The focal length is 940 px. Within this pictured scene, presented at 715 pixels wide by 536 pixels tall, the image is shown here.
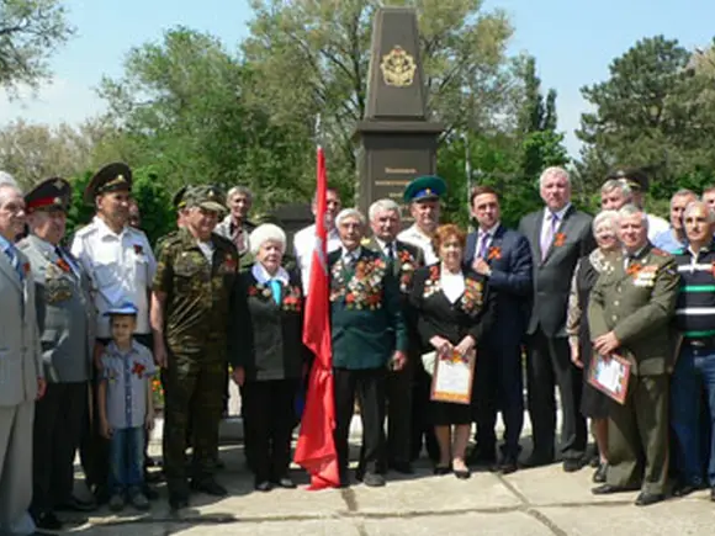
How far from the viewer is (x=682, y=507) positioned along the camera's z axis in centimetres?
523

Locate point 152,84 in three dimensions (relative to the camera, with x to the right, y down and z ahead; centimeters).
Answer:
(-897, -803, 4155)

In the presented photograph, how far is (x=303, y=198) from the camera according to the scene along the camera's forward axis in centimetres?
3647

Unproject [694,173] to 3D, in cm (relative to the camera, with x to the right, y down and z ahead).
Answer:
(1331, -375, 3679)

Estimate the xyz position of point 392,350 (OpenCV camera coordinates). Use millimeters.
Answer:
(225, 529, 6031)

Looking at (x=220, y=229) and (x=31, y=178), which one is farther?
(x=31, y=178)

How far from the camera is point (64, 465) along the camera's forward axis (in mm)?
5218

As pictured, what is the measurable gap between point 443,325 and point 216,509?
5.94 ft

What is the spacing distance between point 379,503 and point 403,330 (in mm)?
1126

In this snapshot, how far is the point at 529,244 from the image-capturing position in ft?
20.8

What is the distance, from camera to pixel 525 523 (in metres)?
4.99

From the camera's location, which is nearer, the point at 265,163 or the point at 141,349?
the point at 141,349

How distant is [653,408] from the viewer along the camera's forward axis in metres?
5.46

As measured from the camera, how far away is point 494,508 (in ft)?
17.5

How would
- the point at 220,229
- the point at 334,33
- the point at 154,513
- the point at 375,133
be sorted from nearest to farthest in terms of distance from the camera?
the point at 154,513, the point at 220,229, the point at 375,133, the point at 334,33

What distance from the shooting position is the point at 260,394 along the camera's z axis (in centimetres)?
582

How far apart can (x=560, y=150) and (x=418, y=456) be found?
3871 cm

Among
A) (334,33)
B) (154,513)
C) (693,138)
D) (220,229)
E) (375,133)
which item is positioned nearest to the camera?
(154,513)

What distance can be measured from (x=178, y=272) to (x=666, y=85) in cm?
4652

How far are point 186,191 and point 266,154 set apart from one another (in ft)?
103

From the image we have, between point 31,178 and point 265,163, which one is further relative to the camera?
point 31,178

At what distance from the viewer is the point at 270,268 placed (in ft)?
19.0

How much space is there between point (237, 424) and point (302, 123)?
26696 mm
